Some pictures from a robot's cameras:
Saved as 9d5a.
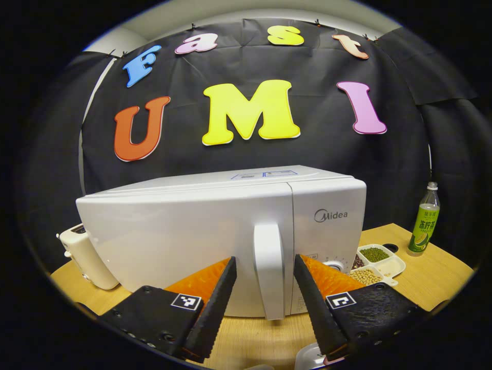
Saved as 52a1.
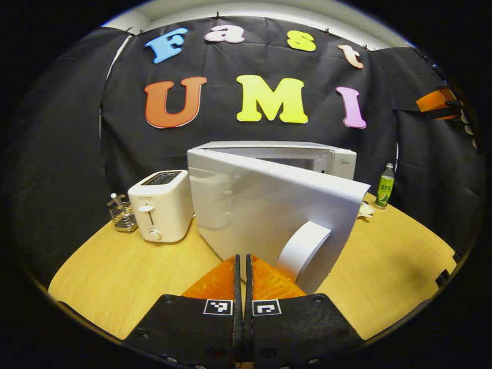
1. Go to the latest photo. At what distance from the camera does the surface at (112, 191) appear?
Approximately 62.6 centimeters
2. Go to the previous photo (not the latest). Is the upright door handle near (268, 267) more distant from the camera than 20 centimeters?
No
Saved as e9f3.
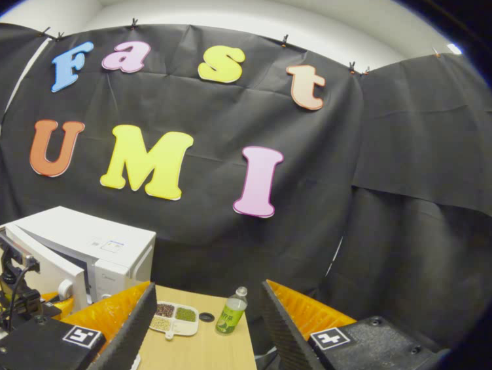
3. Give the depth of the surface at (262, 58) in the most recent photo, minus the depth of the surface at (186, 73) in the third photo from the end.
32.6 centimeters
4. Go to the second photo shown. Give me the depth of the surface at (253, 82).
Approximately 64.2 centimeters
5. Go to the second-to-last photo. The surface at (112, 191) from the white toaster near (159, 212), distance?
Approximately 57.9 centimeters
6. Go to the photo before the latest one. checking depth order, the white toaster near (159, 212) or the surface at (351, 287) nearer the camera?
The surface at (351, 287)
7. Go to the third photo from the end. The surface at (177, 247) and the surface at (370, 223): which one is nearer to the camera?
The surface at (177, 247)
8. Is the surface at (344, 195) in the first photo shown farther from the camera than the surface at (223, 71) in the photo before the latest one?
No
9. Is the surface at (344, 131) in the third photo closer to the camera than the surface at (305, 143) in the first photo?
No
